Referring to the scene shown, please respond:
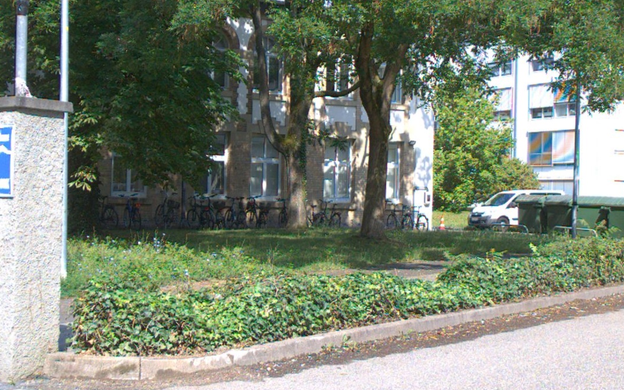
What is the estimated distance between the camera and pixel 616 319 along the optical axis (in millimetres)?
11470

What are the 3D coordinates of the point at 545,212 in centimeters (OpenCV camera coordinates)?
(769, 54, 3154)

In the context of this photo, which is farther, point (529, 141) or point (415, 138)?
point (529, 141)

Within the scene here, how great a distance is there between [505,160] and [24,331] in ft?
183

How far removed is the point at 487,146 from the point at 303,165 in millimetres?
25725

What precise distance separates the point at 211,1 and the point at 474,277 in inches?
201

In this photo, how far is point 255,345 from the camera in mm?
7693

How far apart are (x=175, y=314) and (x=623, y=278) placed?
9833mm

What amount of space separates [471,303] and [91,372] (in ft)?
17.4

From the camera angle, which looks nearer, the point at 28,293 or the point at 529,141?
the point at 28,293

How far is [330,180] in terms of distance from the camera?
36.0m

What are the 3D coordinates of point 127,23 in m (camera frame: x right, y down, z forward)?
(-3.08, -2.73, 15.74)

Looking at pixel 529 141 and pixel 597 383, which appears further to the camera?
pixel 529 141

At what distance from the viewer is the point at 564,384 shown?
7.36 metres

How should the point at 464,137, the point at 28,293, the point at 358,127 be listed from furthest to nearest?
the point at 464,137, the point at 358,127, the point at 28,293

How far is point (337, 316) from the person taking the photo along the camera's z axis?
29.4 feet

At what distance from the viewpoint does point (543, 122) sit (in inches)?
2526

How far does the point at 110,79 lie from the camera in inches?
700

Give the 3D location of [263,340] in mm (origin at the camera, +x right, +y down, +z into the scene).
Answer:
(-403, 1148, 7861)

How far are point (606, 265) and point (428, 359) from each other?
726 centimetres

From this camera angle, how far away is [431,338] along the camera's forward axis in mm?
9226

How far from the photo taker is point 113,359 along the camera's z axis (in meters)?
7.10

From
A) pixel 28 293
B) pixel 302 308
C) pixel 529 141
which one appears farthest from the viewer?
pixel 529 141
